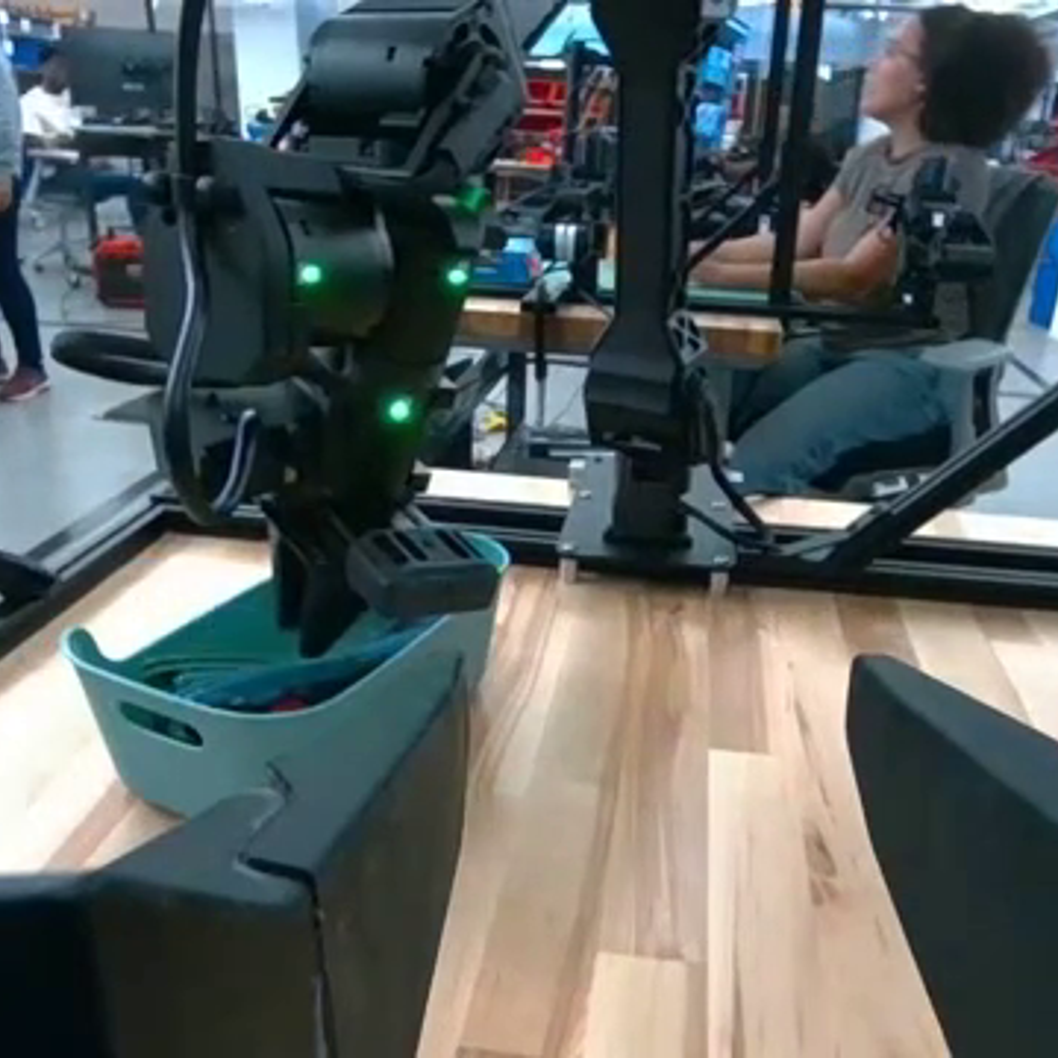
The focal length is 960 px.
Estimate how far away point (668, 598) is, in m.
0.648
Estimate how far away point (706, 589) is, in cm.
66.0
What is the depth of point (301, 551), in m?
0.396
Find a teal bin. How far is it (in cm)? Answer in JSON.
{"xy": [195, 750], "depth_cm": 39.2}
